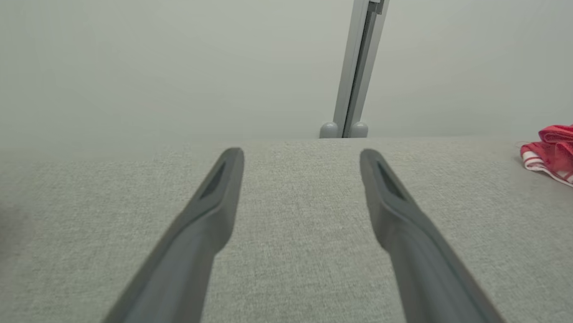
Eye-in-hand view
Question: Of the plain pale grey wall near [99, 14] and the slim upright metal post near [365, 33], which sits deeper in the scene? Reply in plain English.
Answer: That would be the slim upright metal post.

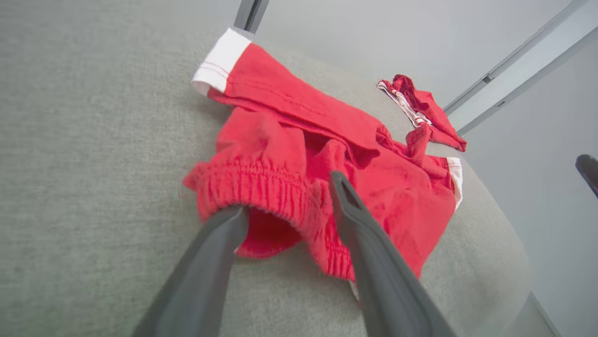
Question: Of the surface at [134, 32] and the surface at [368, 248], which sits deeper in the scene? Reply in plain English.
Answer: That would be the surface at [134, 32].

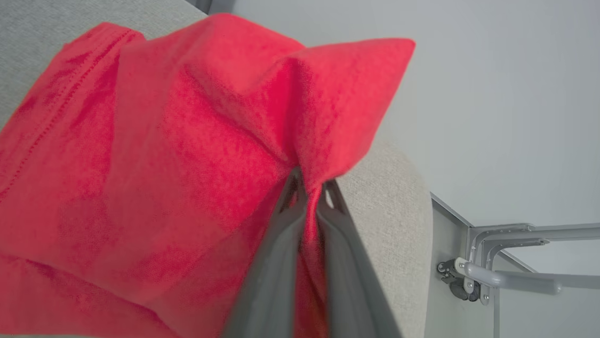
Question: Of the surface at [384, 167] and the surface at [569, 160], which sits deeper in the scene? Reply in plain English.
Answer: That would be the surface at [569, 160].

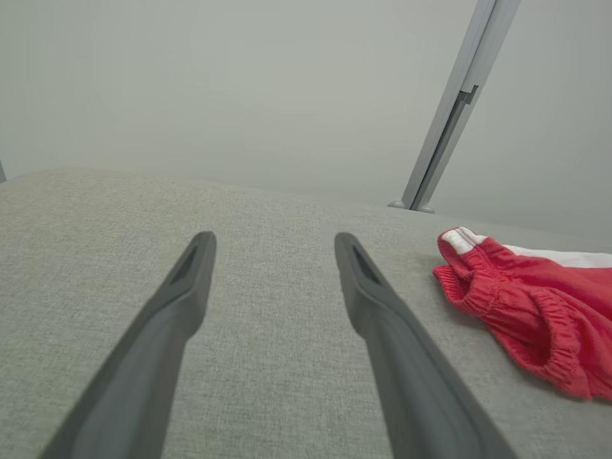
Question: Of the garment near [567, 319] and the metal post near [445, 127], which sits deeper in the scene? Reply in plain English.
Answer: That would be the metal post.

